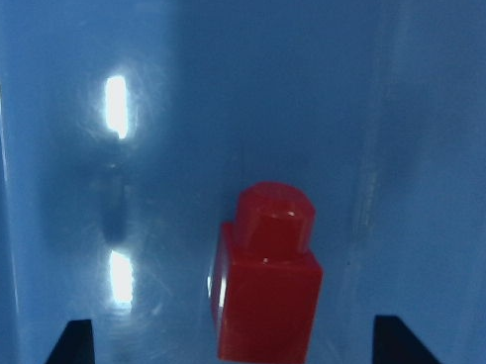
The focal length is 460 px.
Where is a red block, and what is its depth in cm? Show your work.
Location: (267, 271)
Endpoints: (255, 362), (280, 184)
Apparent size = √((280 − 255)² + (362 − 184)²) = 180 px
True size ≈ 6.3 cm
Distance from the camera = focal length × true size ÷ apparent size = 460 × 6.3 ÷ 180 = 16.1 cm
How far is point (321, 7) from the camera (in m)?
0.153
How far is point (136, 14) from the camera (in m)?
0.151
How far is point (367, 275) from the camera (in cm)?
18.6
